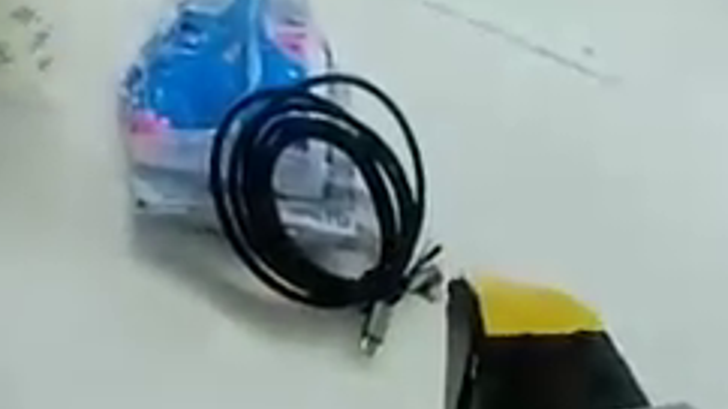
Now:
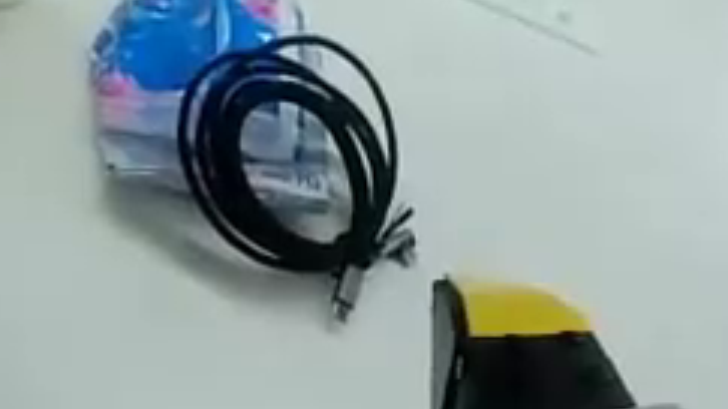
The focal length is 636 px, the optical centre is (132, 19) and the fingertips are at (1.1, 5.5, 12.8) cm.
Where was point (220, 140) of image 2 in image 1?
[253, 178]
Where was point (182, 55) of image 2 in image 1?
[213, 92]
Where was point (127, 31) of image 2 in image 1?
[157, 67]
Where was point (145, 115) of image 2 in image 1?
[177, 152]
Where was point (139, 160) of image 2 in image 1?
[171, 197]
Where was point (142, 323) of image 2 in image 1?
[173, 358]
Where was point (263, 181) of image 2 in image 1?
[293, 218]
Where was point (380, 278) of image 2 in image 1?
[408, 313]
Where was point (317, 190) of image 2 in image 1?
[346, 227]
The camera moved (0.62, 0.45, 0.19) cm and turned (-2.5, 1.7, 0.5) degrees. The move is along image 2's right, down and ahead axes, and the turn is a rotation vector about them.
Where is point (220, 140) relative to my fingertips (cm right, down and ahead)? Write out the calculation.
Match in image 1: (253, 178)
Lens distortion: too large to triangulate
Depth by eye ≈ 25.5 cm
Right of the camera ≈ 3.6 cm
Down from the camera ≈ 5.0 cm
From the fingertips = (right, down, depth) − fingertips = (3.6, 5.0, 25.5) − (1.1, 5.5, 12.8) = (2.5, -0.5, 12.7) cm
Would closing now pinch that exact spot? no
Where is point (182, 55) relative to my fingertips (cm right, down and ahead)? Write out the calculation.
Match in image 1: (213, 92)
Lens distortion: too large to triangulate
Depth by eye ≈ 34.2 cm
Right of the camera = (x − centre x) × depth / focal length = (182 − 132) × 34.2 / 636 = 2.7 cm
Down from the camera = (y − centre y) × depth / focal length = (55 − 19) × 34.2 / 636 = 1.9 cm
From the fingertips = (right, down, depth) − fingertips = (2.7, 1.9, 34.2) − (1.1, 5.5, 12.8) = (1.6, -3.6, 21.4) cm
Would closing now pinch that exact spot? no
